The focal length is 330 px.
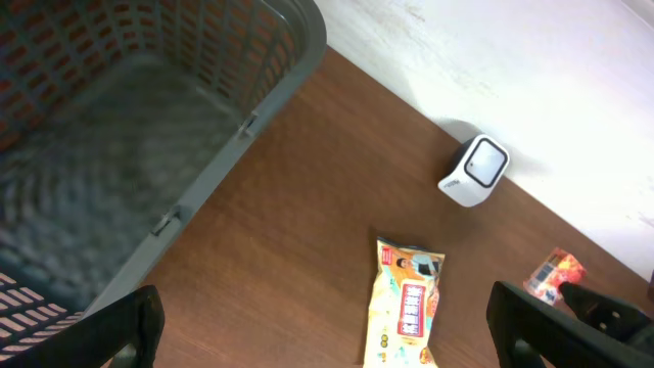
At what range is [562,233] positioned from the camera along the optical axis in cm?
77.9

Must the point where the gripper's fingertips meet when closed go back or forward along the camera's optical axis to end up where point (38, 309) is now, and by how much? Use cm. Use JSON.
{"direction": "forward", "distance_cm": 27.1}

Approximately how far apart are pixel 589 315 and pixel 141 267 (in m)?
0.53

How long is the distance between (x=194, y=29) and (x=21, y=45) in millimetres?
191

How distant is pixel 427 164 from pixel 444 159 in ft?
0.15

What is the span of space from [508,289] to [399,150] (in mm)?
616

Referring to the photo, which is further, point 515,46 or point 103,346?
point 515,46

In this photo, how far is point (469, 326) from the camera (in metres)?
0.62

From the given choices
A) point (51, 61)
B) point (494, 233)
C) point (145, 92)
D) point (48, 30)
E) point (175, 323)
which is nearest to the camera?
point (48, 30)

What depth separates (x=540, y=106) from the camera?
594 mm

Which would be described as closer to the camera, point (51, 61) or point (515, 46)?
point (51, 61)

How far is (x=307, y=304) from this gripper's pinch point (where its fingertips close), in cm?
46.9

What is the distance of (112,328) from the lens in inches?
2.91

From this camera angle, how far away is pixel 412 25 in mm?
585

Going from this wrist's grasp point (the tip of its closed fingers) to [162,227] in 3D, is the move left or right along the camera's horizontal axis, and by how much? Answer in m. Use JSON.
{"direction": "left", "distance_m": 0.120}

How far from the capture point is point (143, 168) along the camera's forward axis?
48.2 cm

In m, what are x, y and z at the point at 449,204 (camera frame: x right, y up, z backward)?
(0.252, -0.041, -0.690)

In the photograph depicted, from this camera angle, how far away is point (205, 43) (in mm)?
474

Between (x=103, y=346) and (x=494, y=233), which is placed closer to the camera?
(x=103, y=346)

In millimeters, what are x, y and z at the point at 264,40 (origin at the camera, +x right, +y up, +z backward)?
(-80, 181, -413)

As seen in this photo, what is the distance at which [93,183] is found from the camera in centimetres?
45.4

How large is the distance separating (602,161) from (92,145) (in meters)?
0.87

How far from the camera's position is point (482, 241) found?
2.274 feet

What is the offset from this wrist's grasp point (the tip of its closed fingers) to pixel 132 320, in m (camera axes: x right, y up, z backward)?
(-0.047, 0.001, 0.015)

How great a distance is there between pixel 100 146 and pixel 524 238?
827 mm

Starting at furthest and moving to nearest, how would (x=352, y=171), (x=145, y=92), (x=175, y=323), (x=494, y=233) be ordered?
(x=494, y=233) → (x=352, y=171) → (x=145, y=92) → (x=175, y=323)

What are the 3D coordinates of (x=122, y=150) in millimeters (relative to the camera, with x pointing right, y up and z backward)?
(-300, 50, -478)
